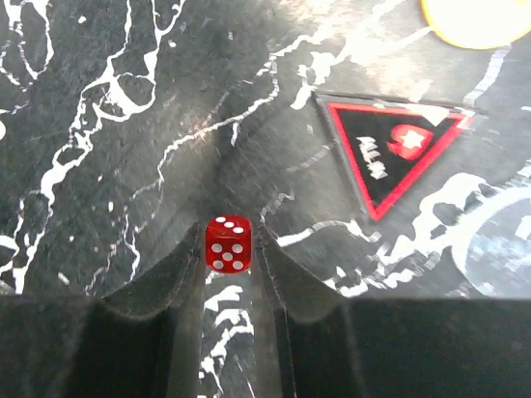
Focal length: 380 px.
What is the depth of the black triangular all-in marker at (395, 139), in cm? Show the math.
Physical size ≈ 4.9 cm
Opposite edges: (346, 93), (426, 169)
Size in pixels = sqrt((426 - 346)^2 + (169 - 93)^2) = 110 px
Distance = focal length * physical size / size in pixels = 380 * 4.9 / 110 = 16.9 cm
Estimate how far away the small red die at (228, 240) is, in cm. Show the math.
Physical size ≈ 2.3 cm
Opposite edges: (228, 214), (228, 272)
Size in pixels = 272 - 214 = 58 px
Distance = focal length * physical size / size in pixels = 380 * 2.3 / 58 = 15.1 cm
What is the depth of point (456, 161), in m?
0.170
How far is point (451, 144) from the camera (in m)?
0.167
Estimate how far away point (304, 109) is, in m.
0.166
